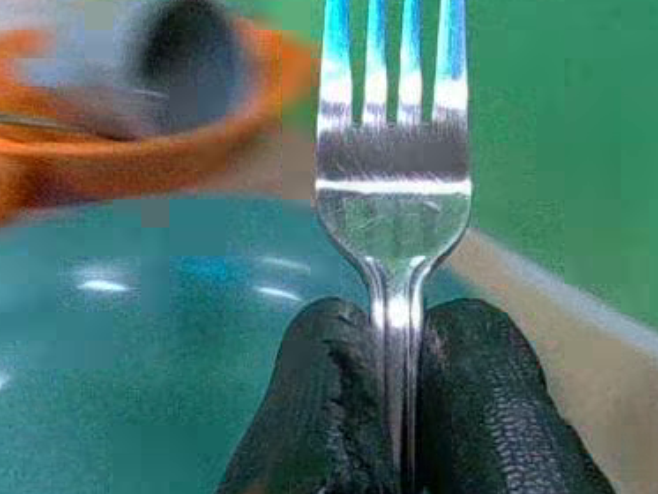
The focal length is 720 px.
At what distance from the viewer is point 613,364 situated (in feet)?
0.847

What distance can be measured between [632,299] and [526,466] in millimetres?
208

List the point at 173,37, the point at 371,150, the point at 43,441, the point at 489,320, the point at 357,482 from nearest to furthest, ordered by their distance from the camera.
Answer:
the point at 357,482 < the point at 489,320 < the point at 371,150 < the point at 43,441 < the point at 173,37

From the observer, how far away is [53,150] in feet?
0.965

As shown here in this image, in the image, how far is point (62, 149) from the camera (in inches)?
11.52

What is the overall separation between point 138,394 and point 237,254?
60 millimetres

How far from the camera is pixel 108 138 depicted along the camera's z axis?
0.325 metres

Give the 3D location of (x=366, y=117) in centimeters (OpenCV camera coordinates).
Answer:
(0.6, -2.1, 11.6)

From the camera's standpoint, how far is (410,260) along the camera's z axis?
0.337 ft

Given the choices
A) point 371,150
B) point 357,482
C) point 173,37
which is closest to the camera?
point 357,482

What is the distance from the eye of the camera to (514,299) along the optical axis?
0.931ft

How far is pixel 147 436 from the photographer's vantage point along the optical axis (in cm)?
22.2

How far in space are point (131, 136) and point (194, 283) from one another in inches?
3.57

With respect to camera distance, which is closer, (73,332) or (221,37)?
(73,332)

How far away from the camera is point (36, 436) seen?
222mm

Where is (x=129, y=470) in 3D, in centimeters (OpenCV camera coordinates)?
(-5.9, 6.7, 21.2)

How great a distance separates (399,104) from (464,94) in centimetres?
1.1

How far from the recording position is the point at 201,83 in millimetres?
335

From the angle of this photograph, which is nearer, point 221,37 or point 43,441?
point 43,441

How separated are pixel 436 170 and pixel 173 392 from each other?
15.4 cm

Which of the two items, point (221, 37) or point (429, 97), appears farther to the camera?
point (221, 37)

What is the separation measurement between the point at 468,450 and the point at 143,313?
205mm

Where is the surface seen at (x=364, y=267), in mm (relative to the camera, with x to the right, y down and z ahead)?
(5, 3, 102)
